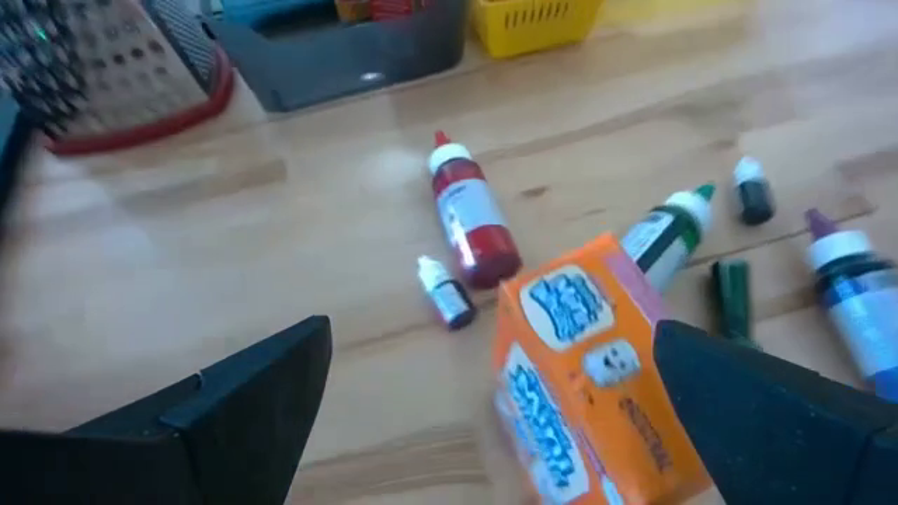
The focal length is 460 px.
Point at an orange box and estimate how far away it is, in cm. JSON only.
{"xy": [606, 450], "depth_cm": 11.1}
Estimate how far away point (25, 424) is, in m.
0.248
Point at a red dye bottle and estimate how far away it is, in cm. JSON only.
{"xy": [479, 236], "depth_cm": 25.3}
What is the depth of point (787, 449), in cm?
7.0
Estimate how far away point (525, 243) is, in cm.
28.8
